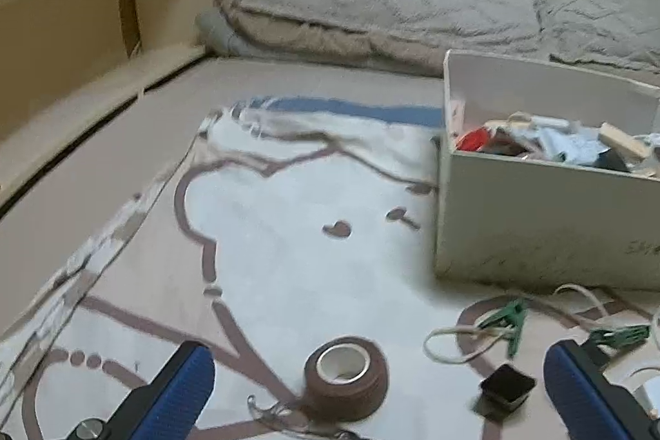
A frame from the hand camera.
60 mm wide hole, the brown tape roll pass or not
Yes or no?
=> yes
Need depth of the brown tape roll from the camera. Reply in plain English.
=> The brown tape roll sits 204 mm from the camera.
